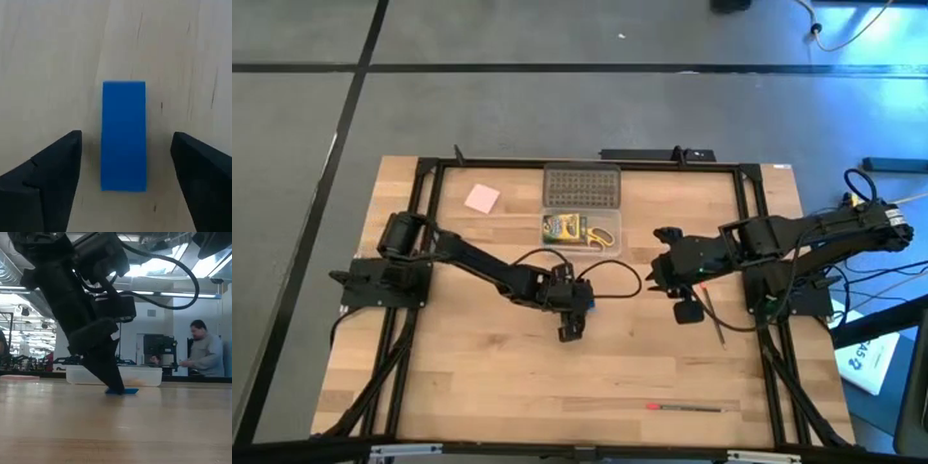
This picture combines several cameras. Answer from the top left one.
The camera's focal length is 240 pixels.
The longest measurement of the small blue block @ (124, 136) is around 4.8 centimetres.
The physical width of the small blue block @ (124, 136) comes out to 2.0 centimetres.
